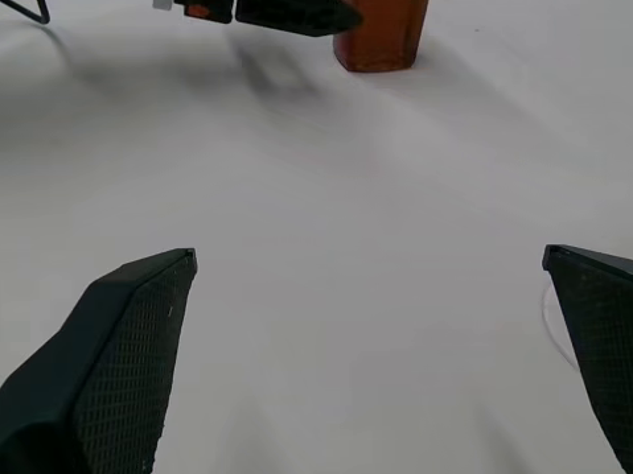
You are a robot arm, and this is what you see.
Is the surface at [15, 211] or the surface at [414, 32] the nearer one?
the surface at [15, 211]
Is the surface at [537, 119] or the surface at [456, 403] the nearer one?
the surface at [456, 403]
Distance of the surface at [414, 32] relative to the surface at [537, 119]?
about 10.2 centimetres
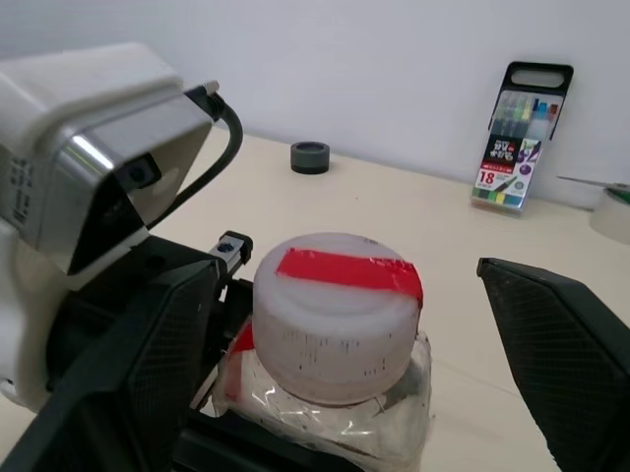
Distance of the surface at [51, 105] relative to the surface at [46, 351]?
about 7.8 centimetres
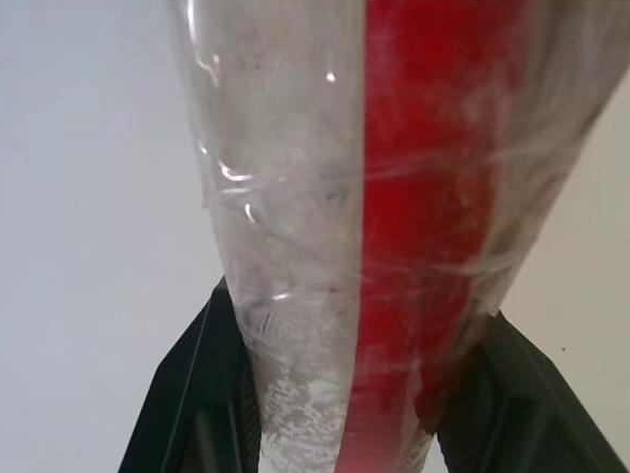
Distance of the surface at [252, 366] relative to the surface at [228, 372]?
about 0.7 centimetres
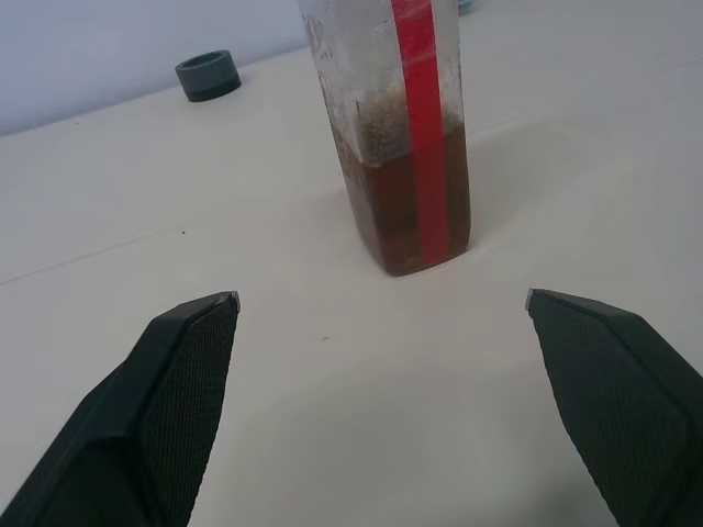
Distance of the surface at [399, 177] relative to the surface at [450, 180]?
about 2.3 centimetres
